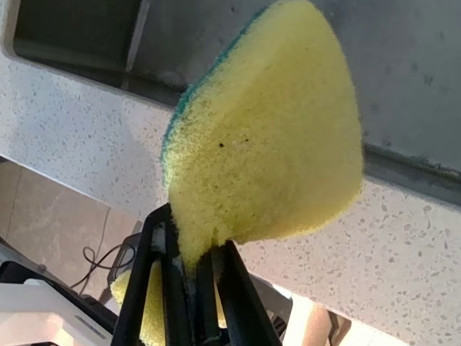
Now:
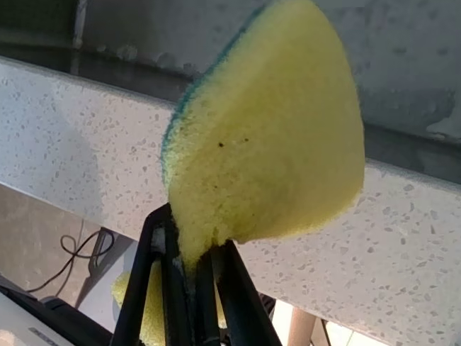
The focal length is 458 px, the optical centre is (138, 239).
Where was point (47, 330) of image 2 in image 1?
[89, 320]
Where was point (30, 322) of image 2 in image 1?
[75, 311]
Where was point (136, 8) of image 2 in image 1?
[186, 41]
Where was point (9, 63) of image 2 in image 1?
[83, 81]
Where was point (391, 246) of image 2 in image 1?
[410, 257]
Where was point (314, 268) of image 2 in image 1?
[341, 273]
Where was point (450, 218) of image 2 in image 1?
out of view
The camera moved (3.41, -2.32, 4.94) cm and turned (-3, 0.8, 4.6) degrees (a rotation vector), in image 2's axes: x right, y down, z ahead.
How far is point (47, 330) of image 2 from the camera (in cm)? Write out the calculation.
In image 1: (89, 320)
Lens distortion: small
Without the rotation = (89, 320) rotated by (3, -0.8, -4.6) degrees = (89, 299)
Disparity in x = 89 - 47 = 42 px
Pixels from centre = 89 - 138 = -49 px
Depth = (focal length × move right - pixels from centre × move ahead) / disparity = (458 × 3.41 - (-49) × 4.94) / 42 = (1561.78 - (-242.06)) / 42 = 1803.84 / 42 = 42.9 cm
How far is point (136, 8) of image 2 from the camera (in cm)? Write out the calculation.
In image 1: (186, 41)
Lens distortion: small
Without the rotation = (186, 41) rotated by (3, -0.8, -4.6) degrees = (163, 9)
Disparity in x = 163 - 136 = 27 px
Pixels from centre = 163 - 138 = 25 px
Depth = (focal length × move right - pixels from centre × move ahead) / disparity = (458 × 3.41 - 25 × 4.94) / 27 = (1561.78 - 123.5) / 27 = 1438.28 / 27 = 53.3 cm
